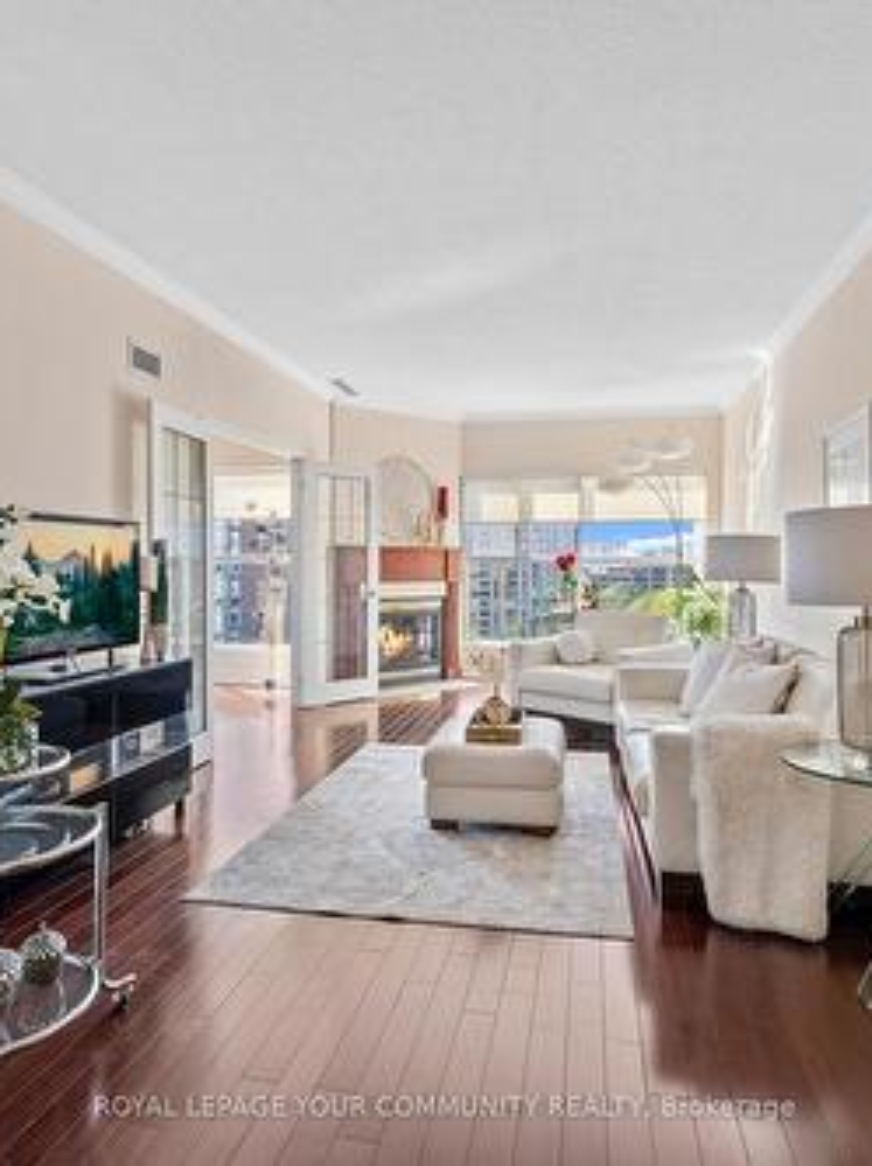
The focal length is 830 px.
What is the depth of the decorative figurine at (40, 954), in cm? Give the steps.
Edges: (43, 923), (43, 985)
True size: about 17.4 cm
Size in pixels = 985 - 923 = 62 px
Distance from the camera = focal length * true size / size in pixels = 830 * 17.4 / 62 = 232.9 cm
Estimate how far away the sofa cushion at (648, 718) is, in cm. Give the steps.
Edges: (615, 718), (682, 717)
True size: about 39.4 cm
Size in pixels = sqrt((682 - 615)^2 + (718 - 717)^2) = 67 px
Distance from the camera = focal length * true size / size in pixels = 830 * 39.4 / 67 = 488.1 cm
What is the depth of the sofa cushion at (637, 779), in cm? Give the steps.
Edges: (641, 731), (640, 814)
True size: about 36.0 cm
Size in pixels = sqrt((641 - 640)^2 + (814 - 731)^2) = 83 px
Distance from the camera = focal length * true size / size in pixels = 830 * 36.0 / 83 = 360.0 cm
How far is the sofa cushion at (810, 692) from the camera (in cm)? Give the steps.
Edges: (817, 656), (817, 728)
True size: about 29.9 cm
Size in pixels = 728 - 656 = 72 px
Distance from the camera = focal length * true size / size in pixels = 830 * 29.9 / 72 = 344.7 cm
